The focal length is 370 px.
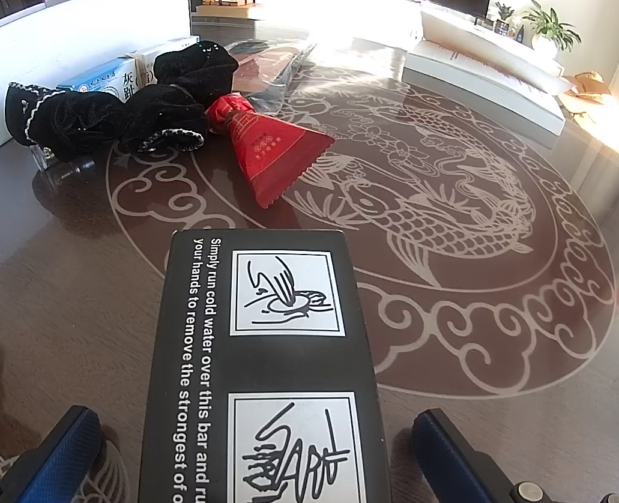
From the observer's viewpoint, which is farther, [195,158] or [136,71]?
[136,71]

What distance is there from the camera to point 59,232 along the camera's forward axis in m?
0.16

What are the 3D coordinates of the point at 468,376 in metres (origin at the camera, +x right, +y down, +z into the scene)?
(0.064, 0.046, 0.130)

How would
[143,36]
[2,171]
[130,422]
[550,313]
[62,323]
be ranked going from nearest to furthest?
1. [130,422]
2. [62,323]
3. [550,313]
4. [2,171]
5. [143,36]

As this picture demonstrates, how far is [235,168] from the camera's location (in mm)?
205

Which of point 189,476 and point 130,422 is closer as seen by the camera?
point 189,476

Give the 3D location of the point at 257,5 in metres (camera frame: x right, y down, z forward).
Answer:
(-0.332, -2.053, 2.540)

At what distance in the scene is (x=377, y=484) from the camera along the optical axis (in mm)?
69

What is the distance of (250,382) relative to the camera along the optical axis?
83mm

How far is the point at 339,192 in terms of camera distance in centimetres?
19.8

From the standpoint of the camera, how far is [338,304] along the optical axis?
0.10 metres

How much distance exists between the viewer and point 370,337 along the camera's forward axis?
0.14m

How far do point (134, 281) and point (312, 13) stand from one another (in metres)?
3.08

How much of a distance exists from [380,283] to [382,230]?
0.113ft

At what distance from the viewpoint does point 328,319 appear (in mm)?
99

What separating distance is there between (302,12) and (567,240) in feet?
10.01

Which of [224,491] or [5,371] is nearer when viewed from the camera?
[224,491]

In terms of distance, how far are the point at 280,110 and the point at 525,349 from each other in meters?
0.22

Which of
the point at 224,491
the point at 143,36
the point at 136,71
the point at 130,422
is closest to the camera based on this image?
the point at 224,491

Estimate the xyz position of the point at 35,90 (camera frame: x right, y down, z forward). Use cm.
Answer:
(-16.2, -11.0, 16.8)

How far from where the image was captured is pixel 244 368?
0.278ft

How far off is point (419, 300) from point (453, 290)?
0.066 ft

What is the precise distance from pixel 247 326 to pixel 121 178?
0.486 feet
